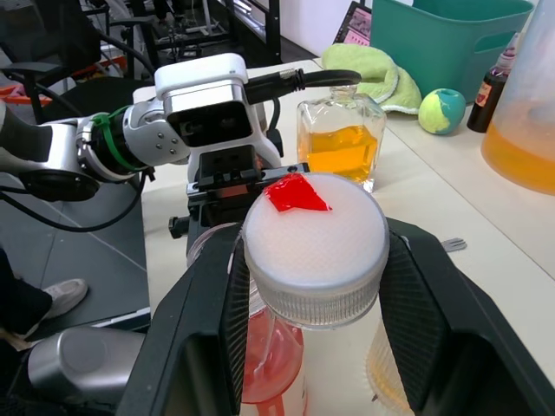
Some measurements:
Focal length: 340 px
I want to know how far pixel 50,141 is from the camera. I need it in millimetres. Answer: The picture puts pixel 50,141 at a depth of 304 mm.
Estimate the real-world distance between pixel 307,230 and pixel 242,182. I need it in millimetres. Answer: The Euclidean distance from pixel 307,230 to pixel 242,182 measures 118 mm.
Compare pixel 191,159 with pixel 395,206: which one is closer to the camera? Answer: In the depth comparison of pixel 191,159 and pixel 395,206, the closer one is pixel 191,159.
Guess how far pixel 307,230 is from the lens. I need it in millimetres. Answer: In camera coordinates, pixel 307,230 has a depth of 83 mm.
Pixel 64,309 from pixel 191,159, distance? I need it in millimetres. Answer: Between pixel 64,309 and pixel 191,159, the distance is 1172 mm.
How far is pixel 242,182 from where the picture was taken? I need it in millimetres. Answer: From the lens, pixel 242,182 is about 195 mm away.
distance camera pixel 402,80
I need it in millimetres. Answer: The range from the camera to pixel 402,80 is 546 mm.
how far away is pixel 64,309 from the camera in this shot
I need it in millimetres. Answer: From where the picture was taken, pixel 64,309 is about 1113 mm away.
